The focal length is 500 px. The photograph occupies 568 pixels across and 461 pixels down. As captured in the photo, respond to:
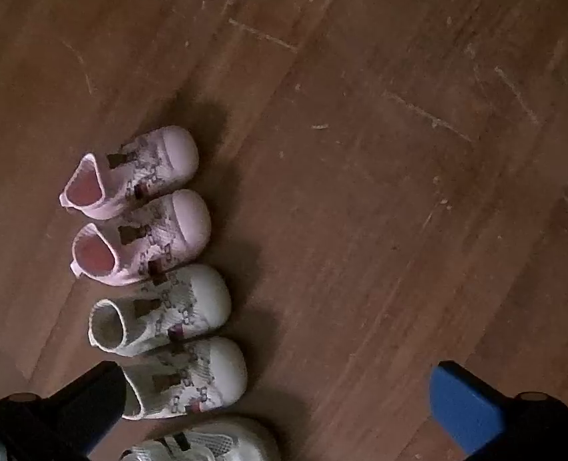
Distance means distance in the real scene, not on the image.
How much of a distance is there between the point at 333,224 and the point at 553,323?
0.715 feet

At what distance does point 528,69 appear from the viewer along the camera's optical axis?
416 millimetres

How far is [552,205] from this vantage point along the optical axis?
1.311ft

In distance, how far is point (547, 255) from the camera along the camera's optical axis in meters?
0.397

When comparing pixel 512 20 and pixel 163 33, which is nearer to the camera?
pixel 512 20

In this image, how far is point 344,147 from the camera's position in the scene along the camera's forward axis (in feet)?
1.500

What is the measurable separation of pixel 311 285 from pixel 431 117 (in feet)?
0.620

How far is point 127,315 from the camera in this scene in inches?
16.81

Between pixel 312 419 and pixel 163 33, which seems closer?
pixel 312 419

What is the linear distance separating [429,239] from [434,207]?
29 mm

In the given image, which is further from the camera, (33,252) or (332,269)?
(33,252)

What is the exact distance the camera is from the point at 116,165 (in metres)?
0.458

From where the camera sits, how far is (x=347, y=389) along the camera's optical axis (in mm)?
433

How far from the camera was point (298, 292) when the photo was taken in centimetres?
45.5

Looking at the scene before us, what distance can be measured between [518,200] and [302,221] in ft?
0.647

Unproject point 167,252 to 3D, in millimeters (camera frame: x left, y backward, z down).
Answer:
(107, -459, 20)

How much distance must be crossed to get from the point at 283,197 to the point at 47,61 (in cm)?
36.6

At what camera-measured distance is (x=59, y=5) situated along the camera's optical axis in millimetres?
575

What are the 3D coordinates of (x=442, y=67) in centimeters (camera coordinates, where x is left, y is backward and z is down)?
(-14.8, -43.9, -15.4)

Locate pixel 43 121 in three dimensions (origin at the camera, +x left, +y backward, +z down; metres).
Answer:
(0.290, -0.553, -0.135)

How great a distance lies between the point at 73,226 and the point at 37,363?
164 millimetres
